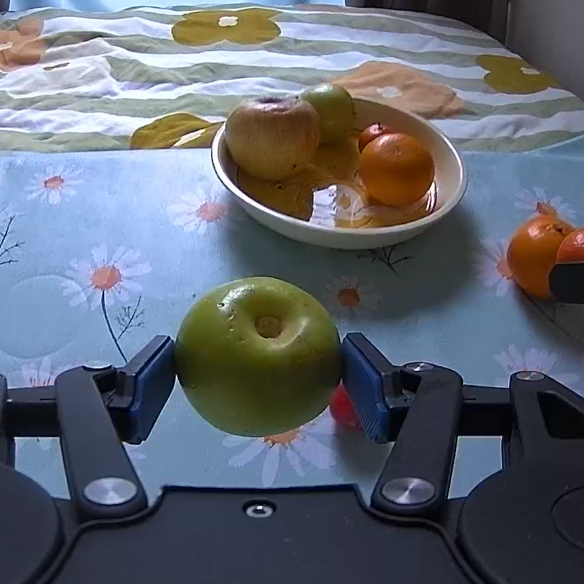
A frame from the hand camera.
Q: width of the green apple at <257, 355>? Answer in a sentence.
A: That'd be about 4.7 centimeters.
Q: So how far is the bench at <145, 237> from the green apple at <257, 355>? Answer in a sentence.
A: I'd say 25.1 centimeters.
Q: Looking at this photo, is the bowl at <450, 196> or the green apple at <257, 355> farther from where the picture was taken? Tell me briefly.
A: the bowl
